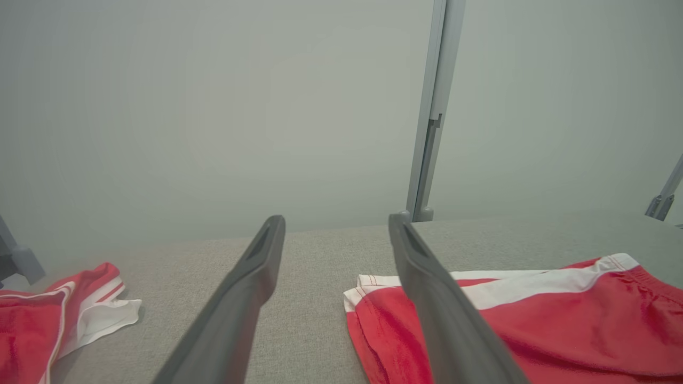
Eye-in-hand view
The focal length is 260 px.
1. Estimate how far from the lens pixel (535, 186) is. Round it. Reply in plain English.
The picture puts pixel (535, 186) at a depth of 80 centimeters.
2. Compute the depth of pixel (176, 277) in camera coordinates. Round it. Reply in plain English.
From where the picture was taken, pixel (176, 277) is about 31 centimeters away.
3. Can you measure pixel (53, 345) to pixel (193, 341)? Round it. Reply in plain English.
Straight-line distance, pixel (53, 345) to pixel (193, 341): 26 centimeters.
4. is pixel (361, 29) more distant from the lens than pixel (374, 198)
No.
5. What depth does the camera see pixel (193, 341) at? Round it. Reply in plain English.
The z-distance from the camera to pixel (193, 341) is 6 centimeters.
